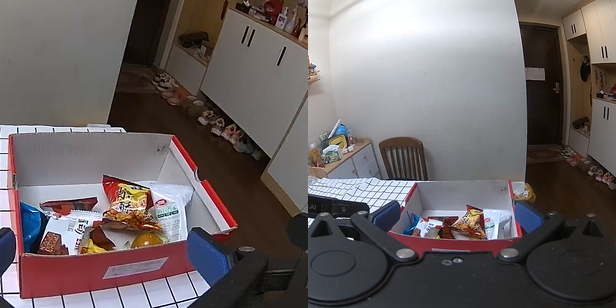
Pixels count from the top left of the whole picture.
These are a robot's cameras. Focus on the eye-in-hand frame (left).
[request] Give me the depth of the surface at (124, 74). I need it in cm. No need to be exact. Say it as you would aloud.
[reply] two hundred ninety-two centimetres
[request] Which is closer to the camera if you compare the surface at (133, 4) and the white-green packet at (168, 212)?
[reply] the white-green packet at (168, 212)
[request] Can you tell how far the orange-red bag at (128, 205) is from the camera (cm)? No need to be exact. Say it as you would aloud.
[reply] forty-three centimetres
[request] What's the range from the camera to the white bar wrapper at (64, 234) (cm)? No need to be exact. Say it as you would aloud.
[reply] thirty-five centimetres
[request] From where this photo was taken, how far away is the surface at (119, 51) (cm)? No need to be exact. Say it as you would aloud.
[reply] one hundred thirty-two centimetres
[request] Which is nearer in depth, the red cardboard box at (138, 272) or the surface at (254, 172)?
[reply] the red cardboard box at (138, 272)
[request] What's the depth of the surface at (107, 8) in this frame (cm)? No need to be exact. Say it as you would aloud.
[reply] one hundred seventeen centimetres
[request] Say which is more distant from the camera: the surface at (83, 225) or the surface at (225, 128).
[reply] the surface at (225, 128)
